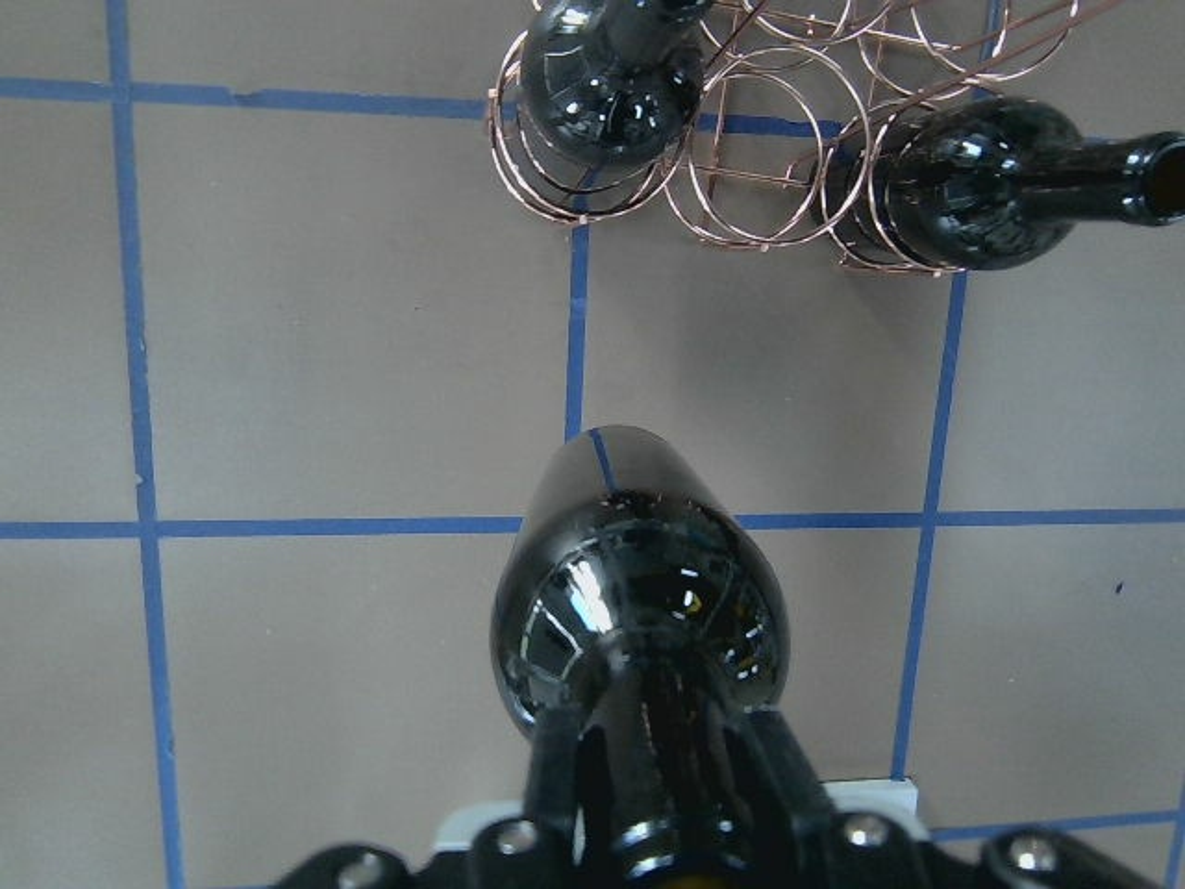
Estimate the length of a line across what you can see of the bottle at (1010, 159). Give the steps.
Actual size: about 6.9 cm
Endpoints: (1010, 99), (1010, 267)
Size in the image = 267 - 99 = 168 px
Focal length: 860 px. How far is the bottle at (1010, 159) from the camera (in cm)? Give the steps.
Distance from the camera = focal length * actual size / size in the image = 860 * 6.9 / 168 = 35.3 cm
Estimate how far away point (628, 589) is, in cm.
19.3
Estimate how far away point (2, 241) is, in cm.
45.1
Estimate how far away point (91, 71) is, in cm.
44.0
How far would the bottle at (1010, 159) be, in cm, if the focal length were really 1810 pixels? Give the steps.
Distance from the camera = focal length * actual size / size in the image = 1810 * 6.9 / 168 = 74.3 cm
